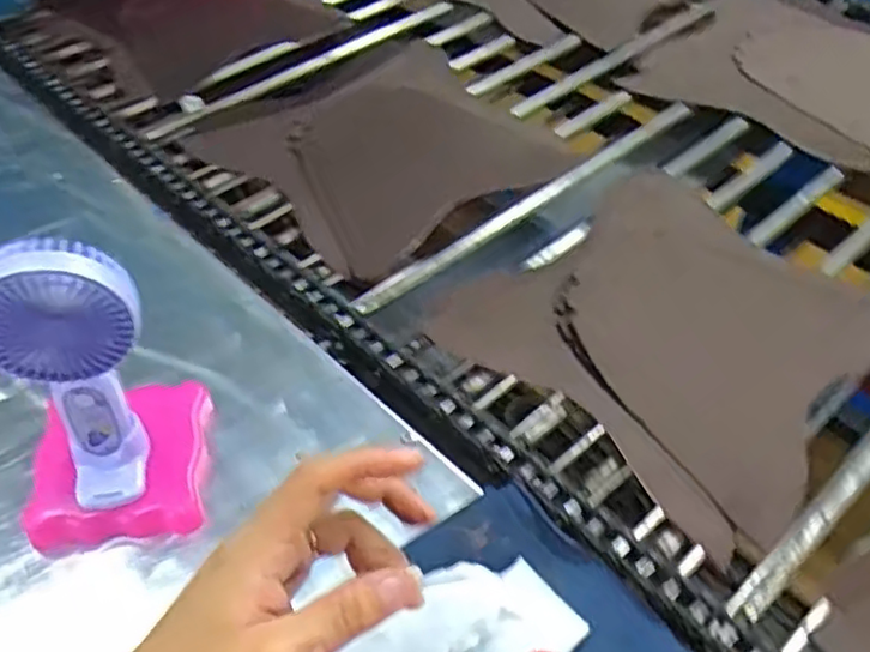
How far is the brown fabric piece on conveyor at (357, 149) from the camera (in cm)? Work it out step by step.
Opposite edges: (183, 141), (577, 160)
Physical size ≈ 39.6 cm
Size in pixels = √((577 − 183)² + (160 − 141)²) = 394 px
Focal length ≈ 790 px
Distance = focal length × physical size / size in pixels = 790 × 39.6 / 394 = 79.4 cm
